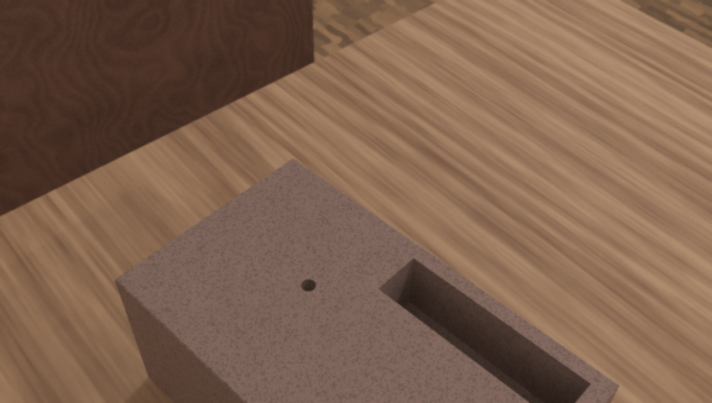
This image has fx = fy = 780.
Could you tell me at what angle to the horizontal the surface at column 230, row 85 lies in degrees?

90

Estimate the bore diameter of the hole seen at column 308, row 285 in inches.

0.2

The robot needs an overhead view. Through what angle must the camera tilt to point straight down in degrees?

43

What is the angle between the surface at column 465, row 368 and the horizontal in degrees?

0

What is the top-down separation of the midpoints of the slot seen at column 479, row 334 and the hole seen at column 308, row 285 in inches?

2.6

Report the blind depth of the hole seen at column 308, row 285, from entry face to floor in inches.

0.2

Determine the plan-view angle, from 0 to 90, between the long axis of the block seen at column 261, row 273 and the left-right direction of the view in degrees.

43

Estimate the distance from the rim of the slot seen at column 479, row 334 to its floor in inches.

1.1

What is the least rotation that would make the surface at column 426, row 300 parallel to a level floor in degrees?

90

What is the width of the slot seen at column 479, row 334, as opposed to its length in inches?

0.8

